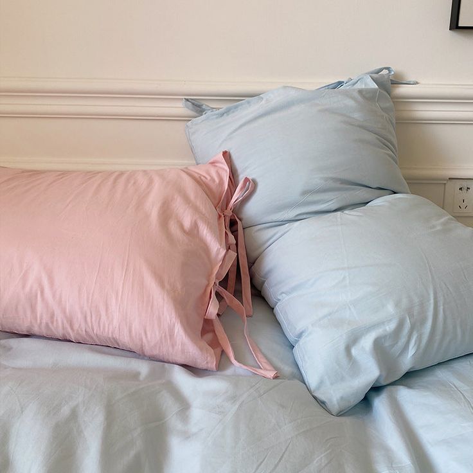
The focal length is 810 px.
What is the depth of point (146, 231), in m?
1.596
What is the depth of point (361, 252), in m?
1.565
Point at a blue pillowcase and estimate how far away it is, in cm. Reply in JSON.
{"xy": [343, 235], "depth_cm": 161.1}
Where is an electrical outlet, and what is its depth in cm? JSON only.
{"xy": [463, 197], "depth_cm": 210.7}
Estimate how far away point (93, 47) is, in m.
2.037
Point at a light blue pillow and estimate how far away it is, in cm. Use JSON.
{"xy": [306, 148], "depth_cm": 175.8}
